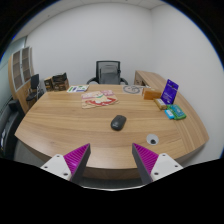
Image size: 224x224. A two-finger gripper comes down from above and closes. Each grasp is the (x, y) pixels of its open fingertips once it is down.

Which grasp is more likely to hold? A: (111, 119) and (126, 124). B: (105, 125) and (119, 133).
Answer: A

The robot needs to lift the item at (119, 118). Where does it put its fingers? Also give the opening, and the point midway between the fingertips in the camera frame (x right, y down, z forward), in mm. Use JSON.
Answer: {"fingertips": [[110, 122], [125, 125]], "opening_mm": 82, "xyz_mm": [29, 64, 449]}

